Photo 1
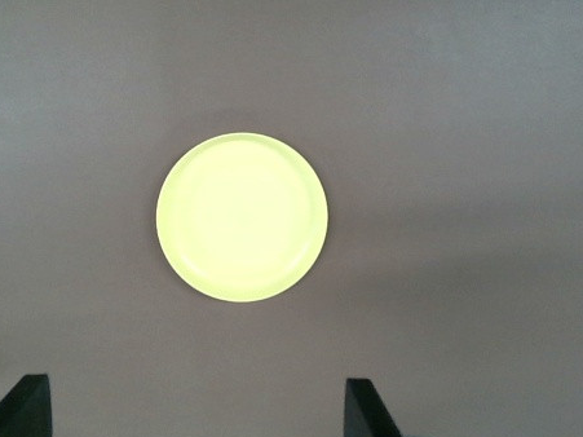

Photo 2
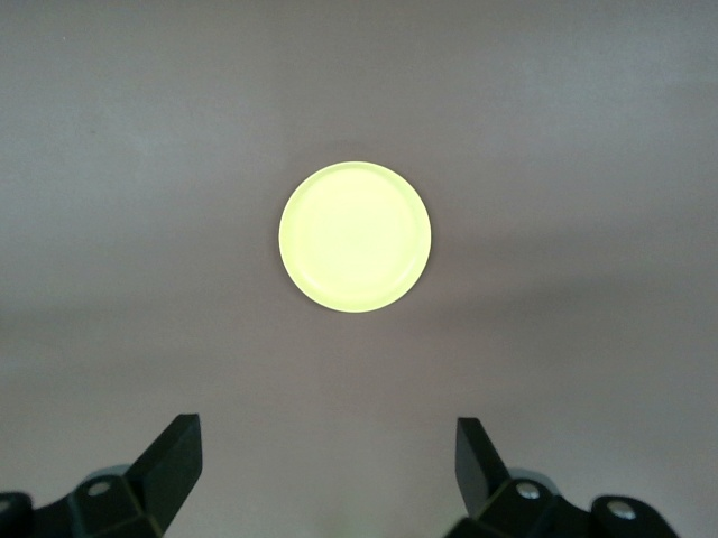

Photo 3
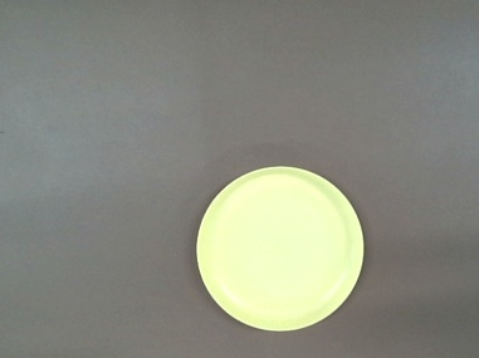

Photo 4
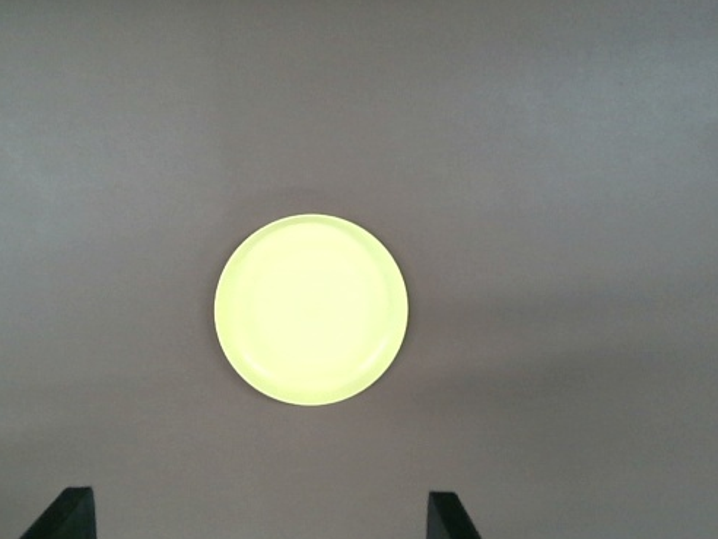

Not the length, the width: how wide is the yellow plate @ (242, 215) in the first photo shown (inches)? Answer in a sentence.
Width-wise, the yellow plate @ (242, 215) in the first photo shown comes in at 7.4 inches.

